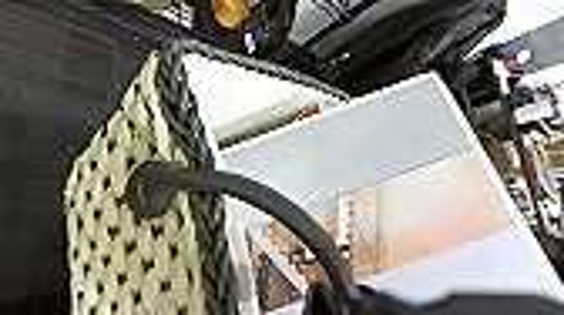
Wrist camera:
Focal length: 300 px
the spot at (65, 88) distance from viewpoint: 0.681 meters
